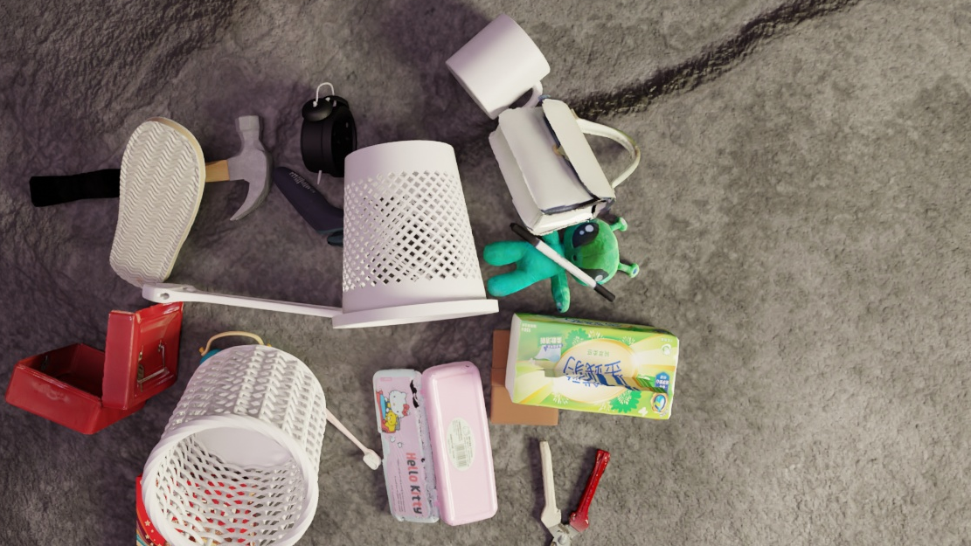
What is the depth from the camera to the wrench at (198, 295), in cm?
103.1
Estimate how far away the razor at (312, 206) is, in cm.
103.3
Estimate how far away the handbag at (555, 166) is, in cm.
95.9
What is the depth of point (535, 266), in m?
0.953
